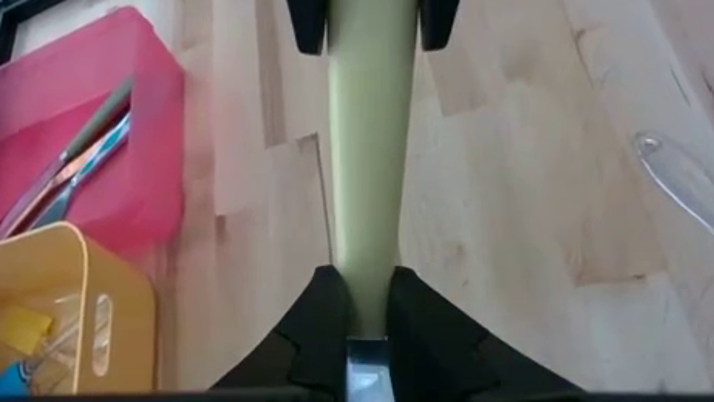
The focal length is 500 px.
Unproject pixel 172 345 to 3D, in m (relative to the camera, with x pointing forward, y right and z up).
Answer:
(0.336, -0.128, -0.100)

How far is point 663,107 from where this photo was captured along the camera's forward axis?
28.9 centimetres

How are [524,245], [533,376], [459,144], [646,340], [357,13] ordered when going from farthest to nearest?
[459,144] → [524,245] → [646,340] → [357,13] → [533,376]

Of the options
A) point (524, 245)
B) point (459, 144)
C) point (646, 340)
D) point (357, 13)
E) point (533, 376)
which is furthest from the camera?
point (459, 144)

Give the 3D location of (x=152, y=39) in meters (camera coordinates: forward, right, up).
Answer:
(0.390, -0.165, 0.130)

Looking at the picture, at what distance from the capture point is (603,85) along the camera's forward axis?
30.5cm

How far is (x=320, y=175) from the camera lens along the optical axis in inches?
13.69

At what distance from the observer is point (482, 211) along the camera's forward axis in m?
0.301

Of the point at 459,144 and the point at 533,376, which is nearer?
the point at 533,376

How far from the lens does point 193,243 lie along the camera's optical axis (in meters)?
0.362

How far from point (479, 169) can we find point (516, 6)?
12.1 cm

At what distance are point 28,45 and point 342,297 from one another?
60.4 centimetres

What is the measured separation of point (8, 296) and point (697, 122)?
488 millimetres

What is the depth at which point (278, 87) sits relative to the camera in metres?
0.389

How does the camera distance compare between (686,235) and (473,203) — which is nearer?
(686,235)

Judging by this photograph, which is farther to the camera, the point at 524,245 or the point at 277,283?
the point at 277,283

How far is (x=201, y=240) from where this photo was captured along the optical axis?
360mm

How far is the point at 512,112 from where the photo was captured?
318 mm

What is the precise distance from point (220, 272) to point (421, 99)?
0.183m

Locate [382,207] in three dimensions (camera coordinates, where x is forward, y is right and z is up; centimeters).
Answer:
(9.8, 0.5, -0.1)

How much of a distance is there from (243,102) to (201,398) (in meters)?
0.380

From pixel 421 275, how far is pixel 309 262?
73 mm

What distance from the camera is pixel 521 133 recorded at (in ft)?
1.021
